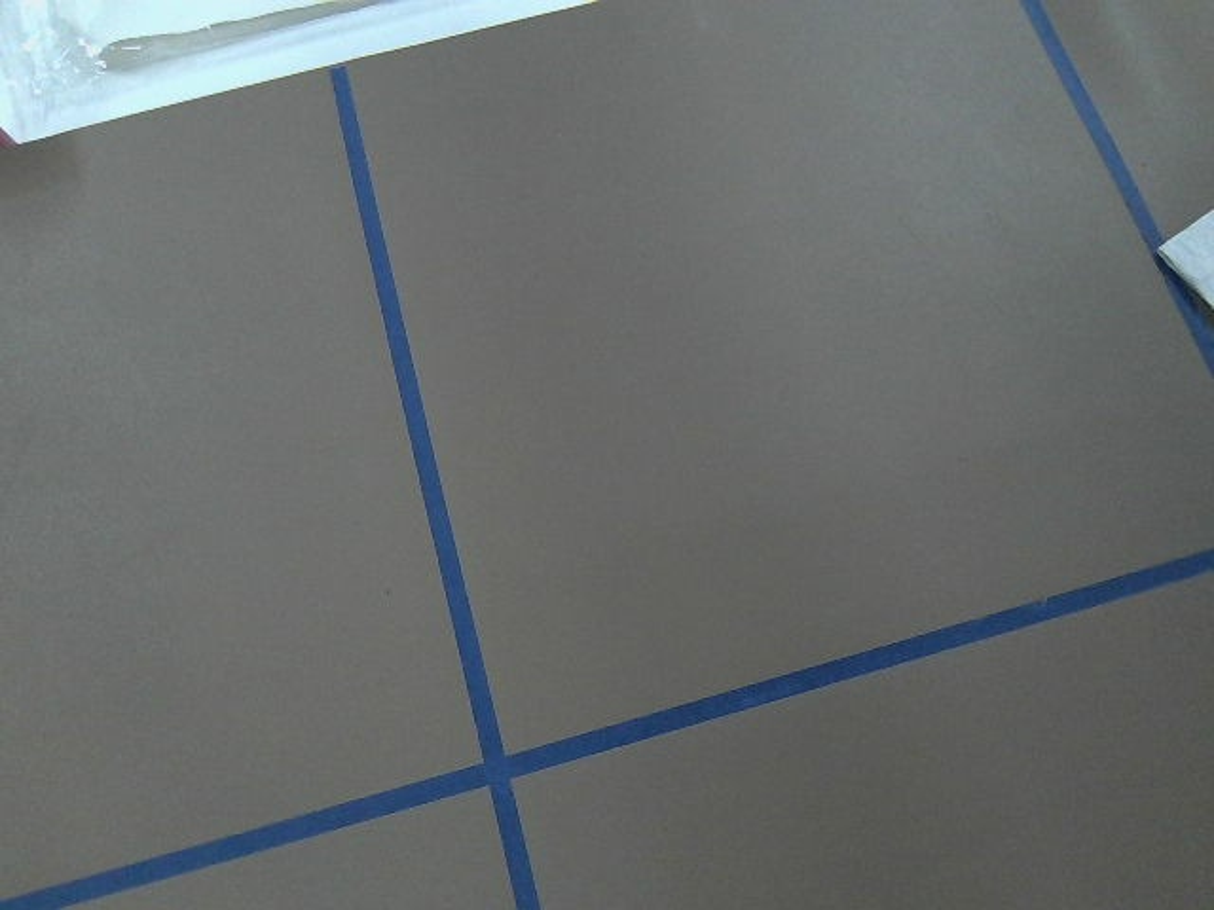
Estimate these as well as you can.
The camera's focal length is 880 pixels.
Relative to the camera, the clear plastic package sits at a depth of 24.1 inches.
